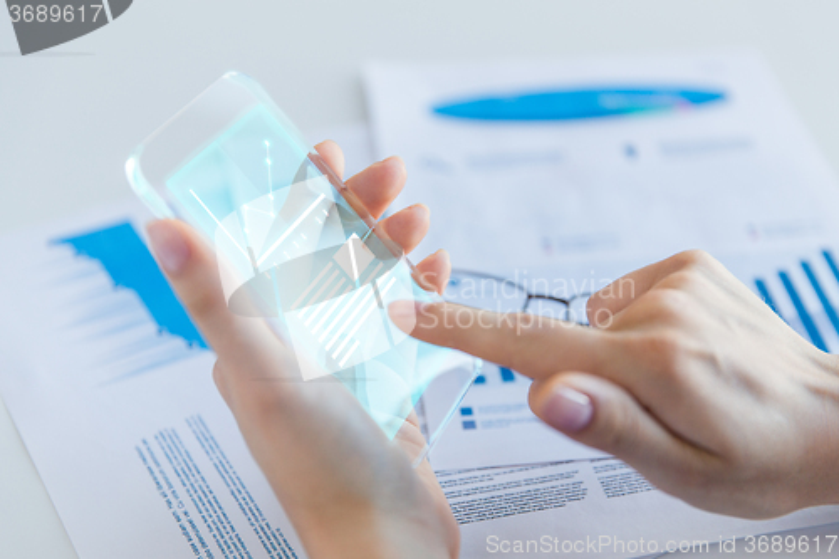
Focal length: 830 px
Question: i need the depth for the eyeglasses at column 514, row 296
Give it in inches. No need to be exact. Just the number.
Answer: 15

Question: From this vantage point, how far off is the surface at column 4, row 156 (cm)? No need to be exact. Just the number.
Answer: 41

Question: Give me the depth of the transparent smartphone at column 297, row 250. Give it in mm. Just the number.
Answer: 300

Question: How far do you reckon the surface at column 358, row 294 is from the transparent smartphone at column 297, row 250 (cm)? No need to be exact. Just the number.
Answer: 3

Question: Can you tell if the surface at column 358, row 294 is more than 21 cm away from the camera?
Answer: Yes

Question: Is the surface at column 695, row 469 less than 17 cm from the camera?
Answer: No

